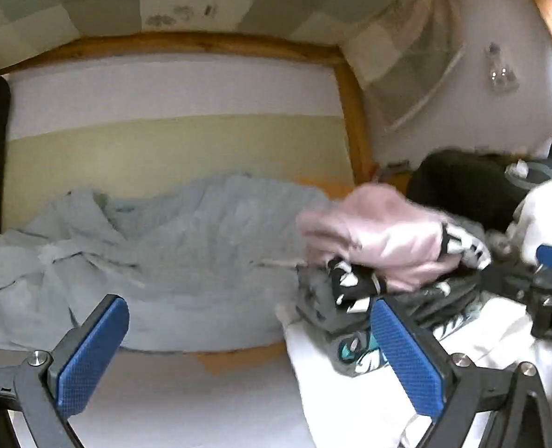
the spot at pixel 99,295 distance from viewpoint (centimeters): 37.1
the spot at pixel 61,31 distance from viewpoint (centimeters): 58.4
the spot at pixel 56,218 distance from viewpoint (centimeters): 65.5
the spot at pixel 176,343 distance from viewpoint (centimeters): 35.4
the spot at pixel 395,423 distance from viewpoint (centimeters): 14.2
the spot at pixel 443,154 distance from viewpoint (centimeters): 60.1
